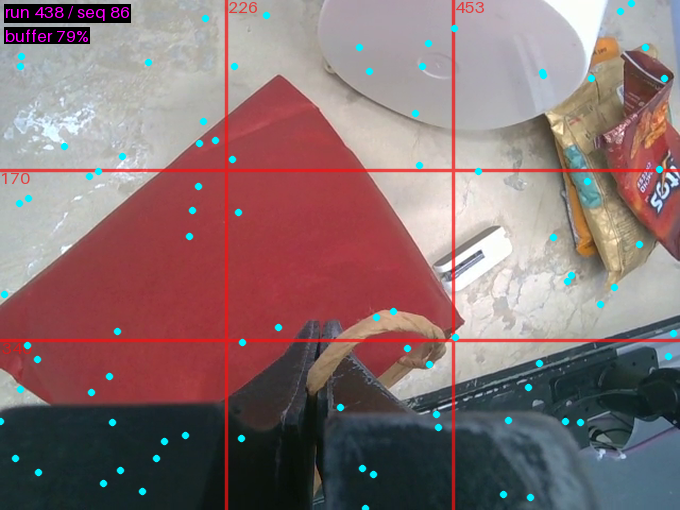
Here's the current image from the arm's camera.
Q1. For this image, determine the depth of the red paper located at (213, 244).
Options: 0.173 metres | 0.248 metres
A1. 0.248 metres

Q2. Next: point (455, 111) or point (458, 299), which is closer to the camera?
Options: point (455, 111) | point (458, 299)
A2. point (455, 111)

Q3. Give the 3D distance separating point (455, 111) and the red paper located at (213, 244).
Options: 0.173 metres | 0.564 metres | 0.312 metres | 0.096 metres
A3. 0.312 metres

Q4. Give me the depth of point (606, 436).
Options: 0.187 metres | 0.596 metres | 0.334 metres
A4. 0.596 metres

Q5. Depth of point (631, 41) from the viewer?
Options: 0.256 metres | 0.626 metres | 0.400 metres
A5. 0.626 metres

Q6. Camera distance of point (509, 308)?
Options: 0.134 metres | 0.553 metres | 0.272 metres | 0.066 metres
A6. 0.553 metres

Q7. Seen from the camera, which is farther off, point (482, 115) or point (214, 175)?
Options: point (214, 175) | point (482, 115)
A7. point (482, 115)

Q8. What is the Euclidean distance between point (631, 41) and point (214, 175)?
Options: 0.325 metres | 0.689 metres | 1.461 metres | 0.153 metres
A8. 0.689 metres

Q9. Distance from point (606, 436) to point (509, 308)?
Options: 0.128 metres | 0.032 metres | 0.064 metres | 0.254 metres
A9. 0.254 metres

